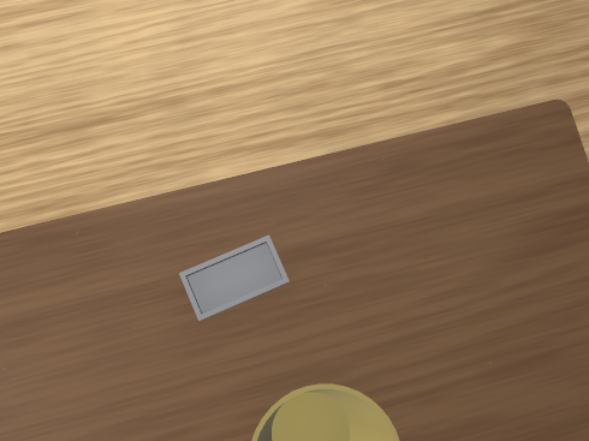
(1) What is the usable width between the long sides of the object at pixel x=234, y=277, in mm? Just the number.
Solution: 31
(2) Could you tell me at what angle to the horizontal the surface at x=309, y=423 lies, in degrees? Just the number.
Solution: 0
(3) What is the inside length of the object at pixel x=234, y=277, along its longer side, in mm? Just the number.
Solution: 65
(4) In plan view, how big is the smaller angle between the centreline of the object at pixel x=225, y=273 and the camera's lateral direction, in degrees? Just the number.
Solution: 24
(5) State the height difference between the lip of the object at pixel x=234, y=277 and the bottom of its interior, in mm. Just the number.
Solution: 10
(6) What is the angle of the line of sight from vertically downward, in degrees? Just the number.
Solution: 11
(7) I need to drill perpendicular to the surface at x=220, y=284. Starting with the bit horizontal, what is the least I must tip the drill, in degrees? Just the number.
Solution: 90
